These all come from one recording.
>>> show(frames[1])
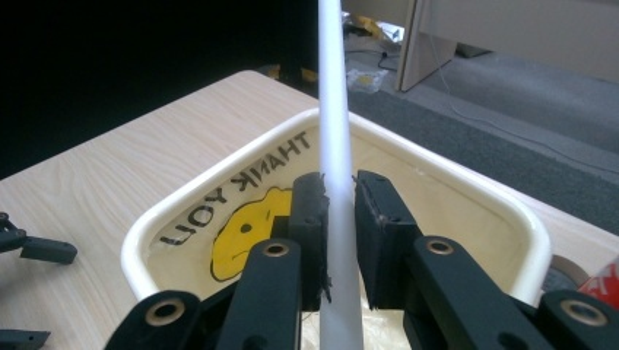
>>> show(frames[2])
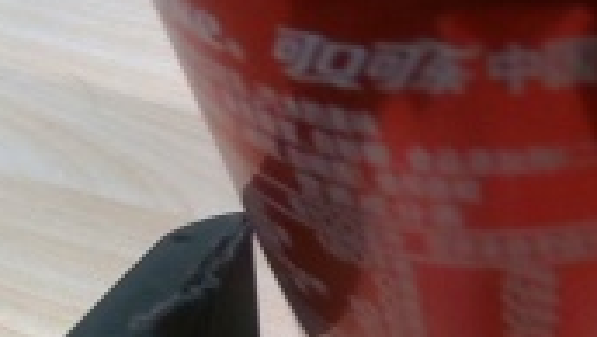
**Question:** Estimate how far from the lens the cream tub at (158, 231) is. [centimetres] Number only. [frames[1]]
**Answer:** 16.2

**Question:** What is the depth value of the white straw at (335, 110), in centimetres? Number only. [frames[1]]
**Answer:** 11.8

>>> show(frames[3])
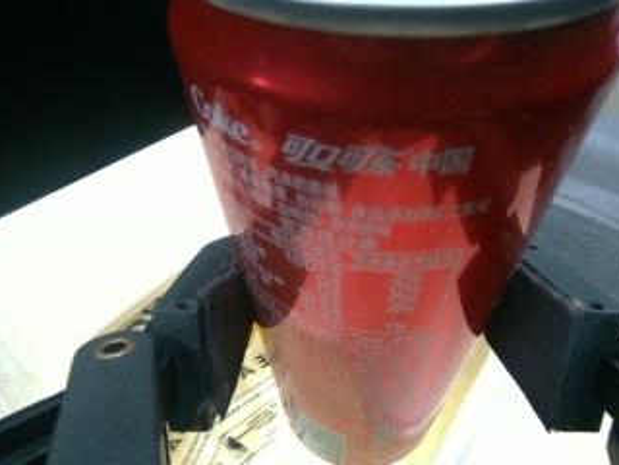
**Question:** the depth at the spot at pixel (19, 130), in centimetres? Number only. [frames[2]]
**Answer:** 27.5

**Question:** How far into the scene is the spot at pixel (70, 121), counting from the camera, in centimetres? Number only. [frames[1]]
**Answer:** 81.2

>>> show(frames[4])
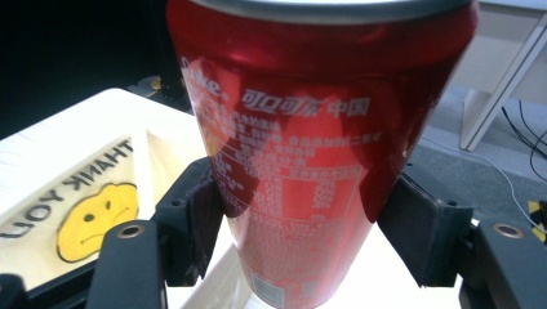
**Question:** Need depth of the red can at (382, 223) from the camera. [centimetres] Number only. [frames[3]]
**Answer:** 4.8

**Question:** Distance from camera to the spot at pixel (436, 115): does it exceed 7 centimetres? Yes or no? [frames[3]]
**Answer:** No

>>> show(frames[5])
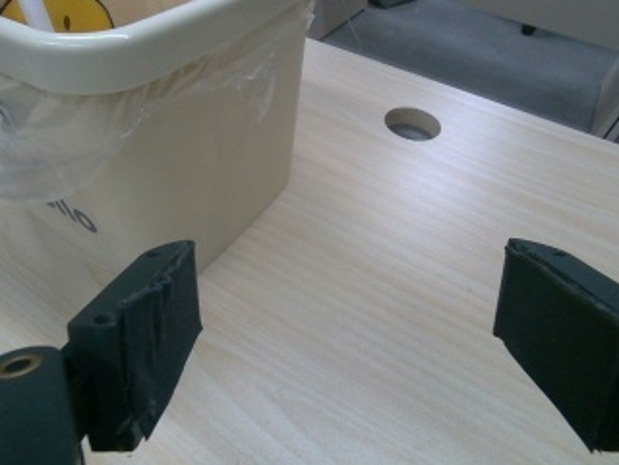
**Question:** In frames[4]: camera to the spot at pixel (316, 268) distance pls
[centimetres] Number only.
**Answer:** 7.9

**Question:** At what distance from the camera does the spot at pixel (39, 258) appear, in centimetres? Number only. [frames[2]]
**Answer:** 23.1

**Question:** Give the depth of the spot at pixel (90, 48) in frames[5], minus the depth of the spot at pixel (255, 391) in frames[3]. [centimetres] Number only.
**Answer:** -18.4

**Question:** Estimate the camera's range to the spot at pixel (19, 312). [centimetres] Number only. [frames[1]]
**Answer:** 27.9

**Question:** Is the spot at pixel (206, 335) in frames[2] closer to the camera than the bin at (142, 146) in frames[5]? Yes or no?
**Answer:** Yes

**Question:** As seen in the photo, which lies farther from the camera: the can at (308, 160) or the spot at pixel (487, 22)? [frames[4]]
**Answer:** spot at pixel (487, 22)

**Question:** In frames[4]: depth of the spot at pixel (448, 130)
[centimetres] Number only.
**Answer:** 156.3

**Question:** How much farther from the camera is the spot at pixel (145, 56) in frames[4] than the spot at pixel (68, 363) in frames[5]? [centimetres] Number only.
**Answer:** 141.0

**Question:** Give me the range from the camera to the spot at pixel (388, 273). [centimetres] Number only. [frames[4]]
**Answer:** 31.4

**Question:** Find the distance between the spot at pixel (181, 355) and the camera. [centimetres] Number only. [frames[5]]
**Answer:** 8.6

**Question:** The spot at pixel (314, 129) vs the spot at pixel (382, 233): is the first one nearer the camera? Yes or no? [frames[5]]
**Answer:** No

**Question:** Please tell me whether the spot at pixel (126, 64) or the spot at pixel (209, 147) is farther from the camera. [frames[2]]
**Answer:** spot at pixel (126, 64)

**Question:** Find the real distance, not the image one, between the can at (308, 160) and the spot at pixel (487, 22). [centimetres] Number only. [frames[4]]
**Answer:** 146.8

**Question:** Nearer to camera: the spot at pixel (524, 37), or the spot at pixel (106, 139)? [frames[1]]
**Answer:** spot at pixel (106, 139)

